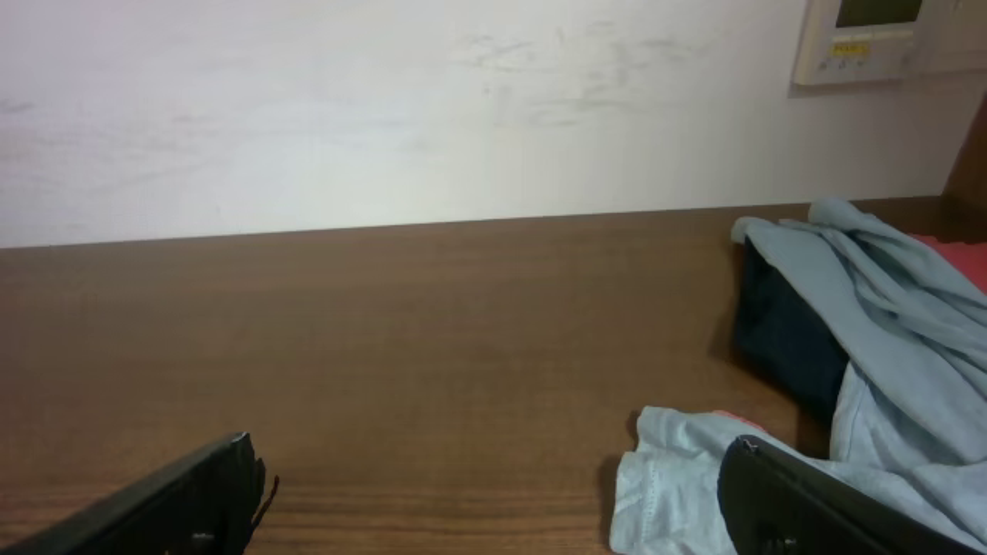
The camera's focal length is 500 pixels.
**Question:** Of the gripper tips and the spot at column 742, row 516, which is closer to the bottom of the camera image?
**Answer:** the spot at column 742, row 516

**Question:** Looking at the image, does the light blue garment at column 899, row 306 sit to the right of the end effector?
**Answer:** yes

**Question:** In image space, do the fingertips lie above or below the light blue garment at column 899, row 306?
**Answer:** below

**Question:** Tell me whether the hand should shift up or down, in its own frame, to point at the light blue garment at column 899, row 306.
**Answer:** down

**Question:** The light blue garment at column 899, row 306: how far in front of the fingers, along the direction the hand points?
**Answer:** 24.7 cm

